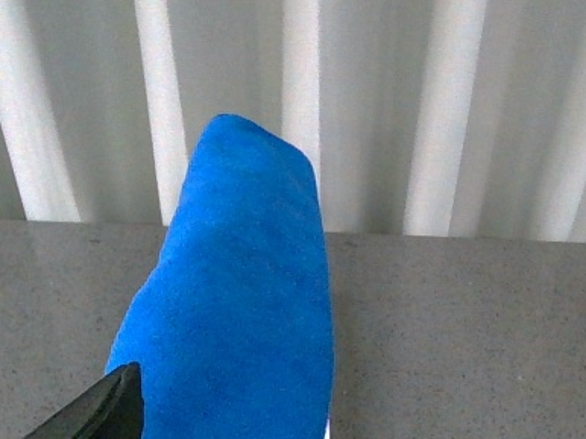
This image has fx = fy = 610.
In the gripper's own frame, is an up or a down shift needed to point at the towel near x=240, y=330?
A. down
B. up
A. down
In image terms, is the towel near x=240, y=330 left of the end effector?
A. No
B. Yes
B. Yes
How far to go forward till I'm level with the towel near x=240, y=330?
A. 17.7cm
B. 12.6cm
A. 17.7cm
